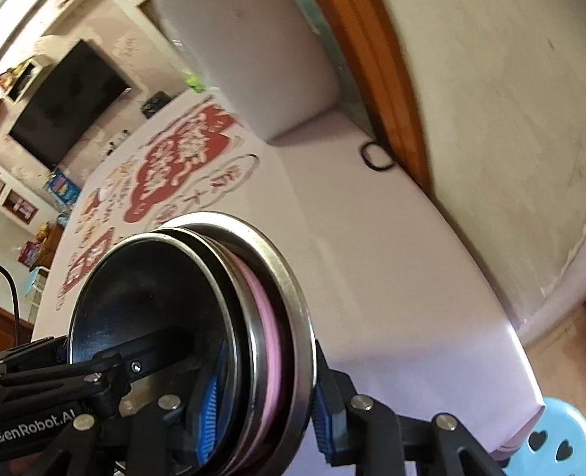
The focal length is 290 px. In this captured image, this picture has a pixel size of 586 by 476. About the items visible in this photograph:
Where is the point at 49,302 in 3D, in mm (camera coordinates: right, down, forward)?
(-599, 141, 515)

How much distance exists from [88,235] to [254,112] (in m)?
0.53

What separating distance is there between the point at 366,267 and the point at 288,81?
0.24m

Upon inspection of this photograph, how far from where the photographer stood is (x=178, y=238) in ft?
0.35

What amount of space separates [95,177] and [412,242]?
1.09m

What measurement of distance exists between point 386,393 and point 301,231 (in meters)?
0.16

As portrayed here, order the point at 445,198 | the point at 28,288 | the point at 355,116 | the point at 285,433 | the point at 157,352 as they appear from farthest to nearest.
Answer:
1. the point at 28,288
2. the point at 355,116
3. the point at 445,198
4. the point at 157,352
5. the point at 285,433

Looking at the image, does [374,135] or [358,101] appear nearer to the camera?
[374,135]

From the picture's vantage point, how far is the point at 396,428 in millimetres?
59

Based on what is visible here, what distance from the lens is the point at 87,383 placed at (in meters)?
0.07

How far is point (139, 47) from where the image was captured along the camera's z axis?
1571mm

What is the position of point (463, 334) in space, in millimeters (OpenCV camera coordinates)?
(116, 60, 162)

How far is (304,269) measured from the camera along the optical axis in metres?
0.25

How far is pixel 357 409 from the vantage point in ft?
0.23

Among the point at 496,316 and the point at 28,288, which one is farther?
the point at 28,288

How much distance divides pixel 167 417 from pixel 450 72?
21.0 centimetres

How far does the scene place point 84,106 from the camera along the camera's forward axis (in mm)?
1665

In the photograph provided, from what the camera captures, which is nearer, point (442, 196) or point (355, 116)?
point (442, 196)

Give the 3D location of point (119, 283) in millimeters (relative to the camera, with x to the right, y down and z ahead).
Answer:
(-88, 21, 126)

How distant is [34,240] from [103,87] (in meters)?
1.82

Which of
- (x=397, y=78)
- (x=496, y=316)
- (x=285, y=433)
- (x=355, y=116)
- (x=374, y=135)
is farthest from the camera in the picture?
(x=355, y=116)

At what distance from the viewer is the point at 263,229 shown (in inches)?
11.80

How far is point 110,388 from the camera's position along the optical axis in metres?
0.08
